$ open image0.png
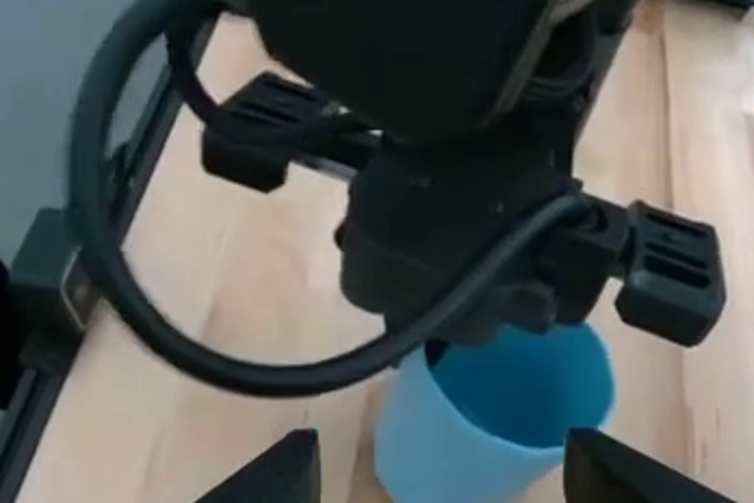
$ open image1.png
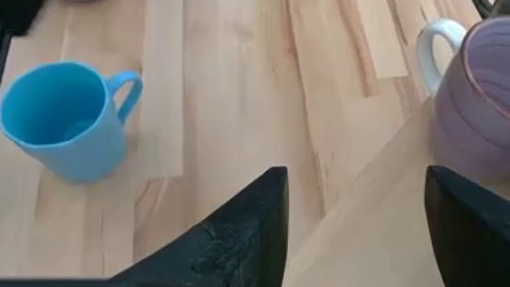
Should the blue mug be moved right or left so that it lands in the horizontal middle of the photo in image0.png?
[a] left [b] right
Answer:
[a] left
